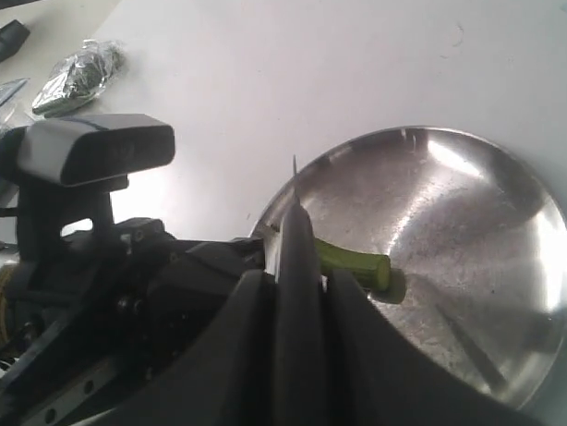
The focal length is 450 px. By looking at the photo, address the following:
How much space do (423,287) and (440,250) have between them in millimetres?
32

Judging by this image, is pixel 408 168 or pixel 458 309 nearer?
pixel 458 309

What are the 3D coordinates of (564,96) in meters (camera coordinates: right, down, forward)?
(0.232, -0.096, 0.375)

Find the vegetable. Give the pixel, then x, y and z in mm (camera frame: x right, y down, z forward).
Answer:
[355,261], at (55, 37, 350)

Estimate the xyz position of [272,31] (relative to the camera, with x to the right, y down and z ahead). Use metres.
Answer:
(-0.016, -0.267, 0.662)

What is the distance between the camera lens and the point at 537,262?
0.31 meters

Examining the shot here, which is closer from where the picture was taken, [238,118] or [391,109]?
[391,109]

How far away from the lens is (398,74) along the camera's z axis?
484mm

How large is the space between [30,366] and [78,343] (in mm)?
20

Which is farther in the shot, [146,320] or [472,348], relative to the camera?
[472,348]

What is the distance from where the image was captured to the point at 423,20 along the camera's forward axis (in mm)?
512

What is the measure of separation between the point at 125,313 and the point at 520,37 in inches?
16.81

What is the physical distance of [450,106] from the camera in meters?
0.43

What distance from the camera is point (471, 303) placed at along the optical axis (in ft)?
1.05

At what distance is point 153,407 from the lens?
0.216 feet

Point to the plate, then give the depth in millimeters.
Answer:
[507,266], 320 millimeters

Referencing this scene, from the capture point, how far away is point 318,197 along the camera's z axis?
1.417ft

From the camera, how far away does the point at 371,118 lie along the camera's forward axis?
0.47 m

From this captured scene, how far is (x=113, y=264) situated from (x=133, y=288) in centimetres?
1.5
